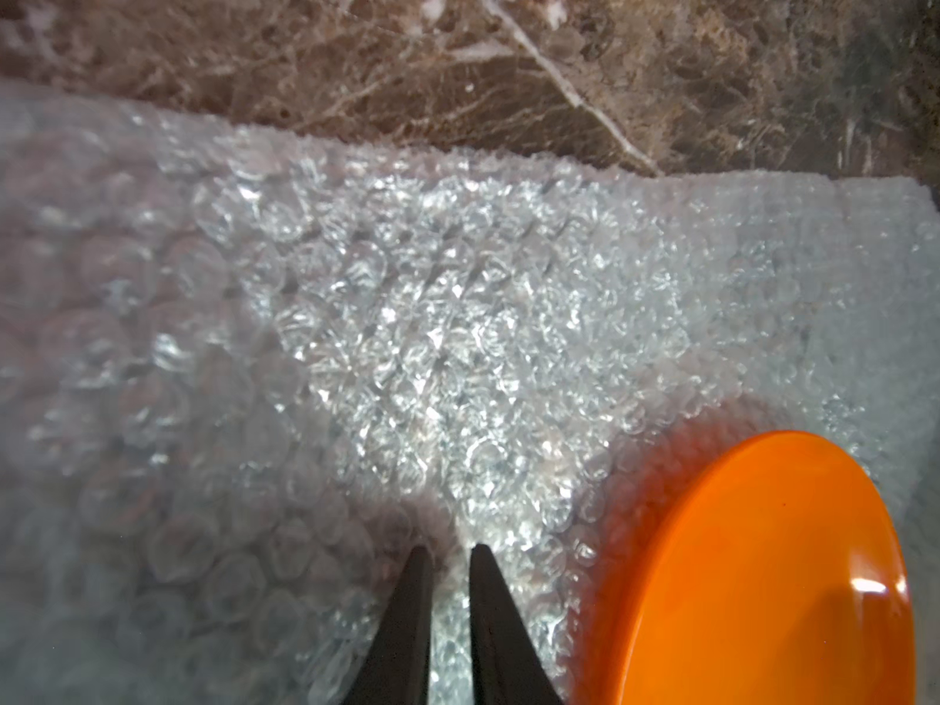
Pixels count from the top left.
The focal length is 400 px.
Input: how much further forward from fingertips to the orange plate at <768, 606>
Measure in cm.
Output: around 1.8 centimetres
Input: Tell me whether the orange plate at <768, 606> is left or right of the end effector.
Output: right
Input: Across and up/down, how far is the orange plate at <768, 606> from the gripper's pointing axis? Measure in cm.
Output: 10.7 centimetres to the right, 4.6 centimetres down
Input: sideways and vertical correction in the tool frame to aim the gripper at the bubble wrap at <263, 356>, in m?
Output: 0.041 metres to the left, 0.045 metres up
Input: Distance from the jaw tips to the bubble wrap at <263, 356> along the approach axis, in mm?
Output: around 15 millimetres
